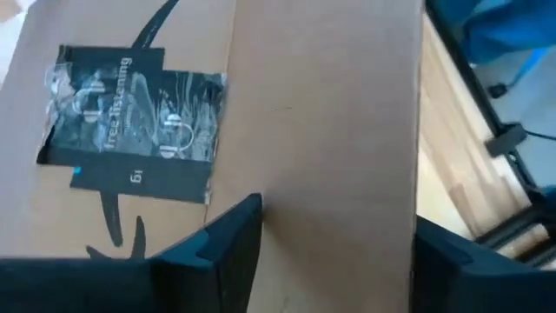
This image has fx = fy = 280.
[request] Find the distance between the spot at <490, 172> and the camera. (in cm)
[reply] approximately 39.2 cm
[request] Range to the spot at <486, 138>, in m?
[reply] approximately 0.392 m
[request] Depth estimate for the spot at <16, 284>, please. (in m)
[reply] approximately 0.036 m
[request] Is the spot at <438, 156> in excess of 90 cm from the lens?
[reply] no
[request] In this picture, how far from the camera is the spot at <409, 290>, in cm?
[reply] approximately 7.0 cm
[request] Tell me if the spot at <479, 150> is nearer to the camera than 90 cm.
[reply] yes
